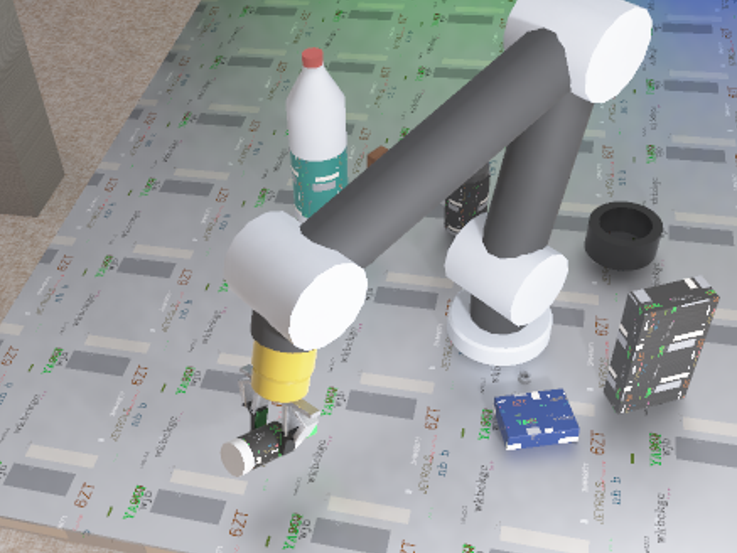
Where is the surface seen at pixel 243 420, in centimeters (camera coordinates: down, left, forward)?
(19.6, 16.9, 127.6)

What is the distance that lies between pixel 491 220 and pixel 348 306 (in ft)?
0.98

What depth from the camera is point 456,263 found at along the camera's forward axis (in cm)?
130.0

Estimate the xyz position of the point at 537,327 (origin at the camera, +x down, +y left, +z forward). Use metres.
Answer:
(0.072, -0.231, 1.349)

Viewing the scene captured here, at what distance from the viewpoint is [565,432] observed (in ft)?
4.04

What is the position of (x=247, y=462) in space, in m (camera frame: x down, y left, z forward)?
(0.216, 0.140, 1.082)

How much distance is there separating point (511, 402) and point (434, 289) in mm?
259

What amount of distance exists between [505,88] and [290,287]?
326 millimetres

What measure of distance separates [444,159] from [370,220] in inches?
4.16

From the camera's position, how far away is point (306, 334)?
1.01 m

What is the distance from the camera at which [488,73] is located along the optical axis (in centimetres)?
108.5

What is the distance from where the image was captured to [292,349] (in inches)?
40.86

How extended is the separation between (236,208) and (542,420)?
653 mm

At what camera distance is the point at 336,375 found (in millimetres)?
1335

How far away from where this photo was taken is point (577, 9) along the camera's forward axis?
1.08 meters

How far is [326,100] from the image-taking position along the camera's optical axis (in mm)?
1387

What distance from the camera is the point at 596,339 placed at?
137.9cm
